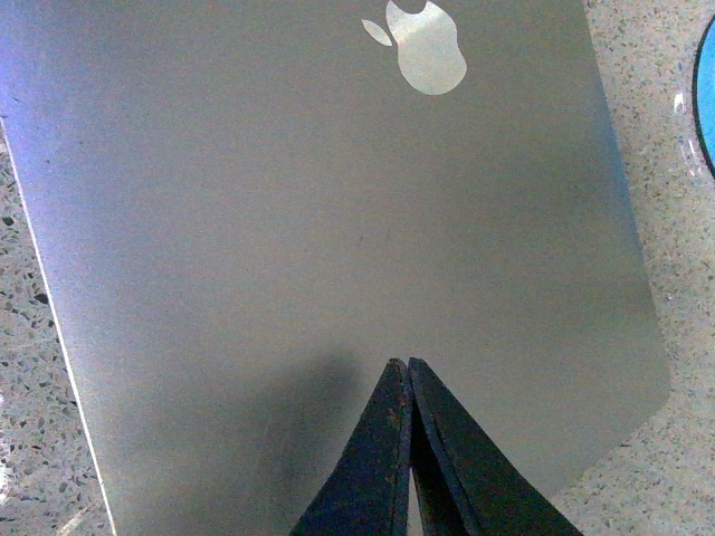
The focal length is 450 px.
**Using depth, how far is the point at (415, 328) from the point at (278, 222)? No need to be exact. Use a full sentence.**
Going straight from the point at (415, 328) to the point at (278, 222) covers 51 mm.

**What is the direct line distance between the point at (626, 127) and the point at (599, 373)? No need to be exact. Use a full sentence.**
The 3D distance between the point at (626, 127) and the point at (599, 373) comes to 118 mm.

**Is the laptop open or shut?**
It looks shut, lying flat with its outer cover facing up.

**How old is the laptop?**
Can't tell from the photo.

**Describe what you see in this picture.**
A silver-grey laptop with an apple-shaped logo lies on a speckled surface, with a dark pointed gripper in front of it and part of a round blue object at the right edge.

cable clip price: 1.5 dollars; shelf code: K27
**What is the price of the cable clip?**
1.5 dollars

